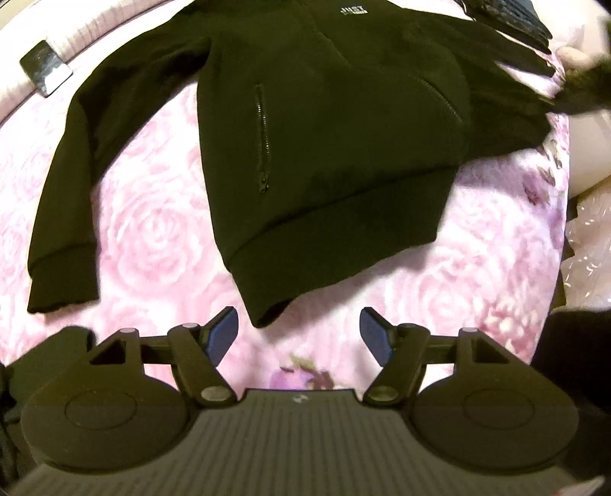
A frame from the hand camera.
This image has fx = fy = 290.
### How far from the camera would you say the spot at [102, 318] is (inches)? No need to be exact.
9 in

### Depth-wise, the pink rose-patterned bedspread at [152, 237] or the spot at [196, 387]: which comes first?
The spot at [196, 387]

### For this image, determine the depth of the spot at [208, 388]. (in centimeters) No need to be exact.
6 cm

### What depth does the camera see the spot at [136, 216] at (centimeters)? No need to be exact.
26 cm

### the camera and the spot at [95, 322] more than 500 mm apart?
No

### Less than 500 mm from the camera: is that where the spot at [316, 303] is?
Yes

